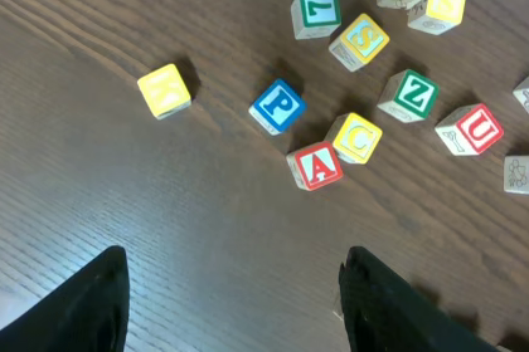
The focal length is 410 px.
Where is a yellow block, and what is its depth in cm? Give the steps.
Position in the image: (163, 88)
Endpoints: (155, 72), (174, 111)
Size in pixels = sqrt((174 - 155)**2 + (111 - 72)**2) = 43 px
Physical size ~ 3.3 cm
Distance = focal length * physical size / size in pixels = 410 * 3.3 / 43 = 31.5 cm
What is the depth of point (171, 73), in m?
0.30
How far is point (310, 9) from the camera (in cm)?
31.7
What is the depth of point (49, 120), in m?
0.33
